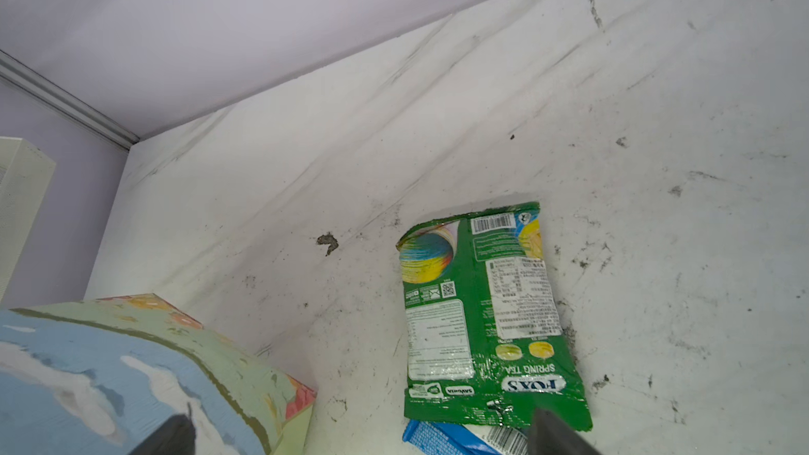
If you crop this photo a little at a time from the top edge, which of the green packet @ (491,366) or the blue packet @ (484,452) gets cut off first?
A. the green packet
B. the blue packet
A
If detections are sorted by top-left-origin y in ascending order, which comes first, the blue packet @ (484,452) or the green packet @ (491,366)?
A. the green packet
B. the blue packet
A
